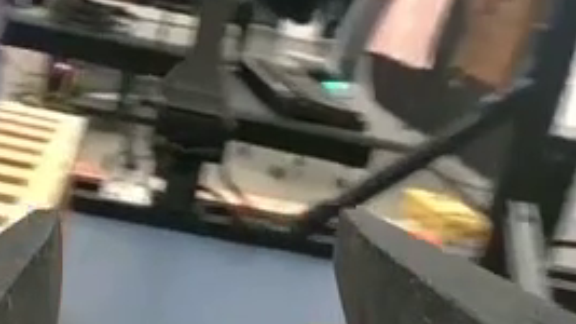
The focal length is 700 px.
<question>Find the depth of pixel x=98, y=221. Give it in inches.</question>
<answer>29.2 in</answer>
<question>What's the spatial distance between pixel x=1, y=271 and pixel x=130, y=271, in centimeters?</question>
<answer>59.6 cm</answer>
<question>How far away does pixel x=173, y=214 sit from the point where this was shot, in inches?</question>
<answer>30.8 in</answer>
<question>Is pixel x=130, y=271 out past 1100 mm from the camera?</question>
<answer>Nope</answer>
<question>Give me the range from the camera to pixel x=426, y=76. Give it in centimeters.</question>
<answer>557.5 cm</answer>
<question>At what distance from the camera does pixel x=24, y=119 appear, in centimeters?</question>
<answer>45.2 cm</answer>
